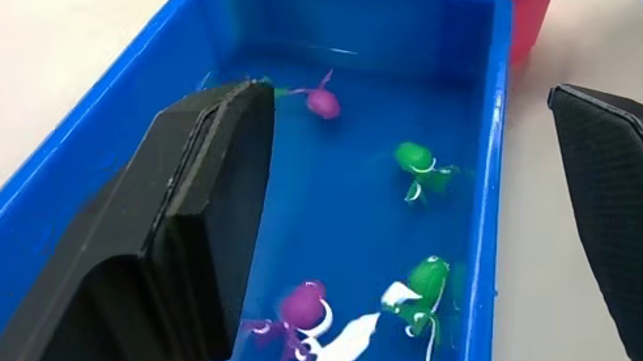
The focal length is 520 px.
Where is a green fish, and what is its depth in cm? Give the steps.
Position in the image: (413, 157)
Endpoints: (399, 164), (443, 191)
Apparent span = √((443 - 399)² + (191 - 164)²) = 52 px
True span ≈ 2.8 cm
Depth = focal length · true span / apparent span = 520 · 2.8 / 52 = 28.0 cm
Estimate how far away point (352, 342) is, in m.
0.221
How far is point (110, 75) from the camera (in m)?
0.256
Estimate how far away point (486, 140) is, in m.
0.224
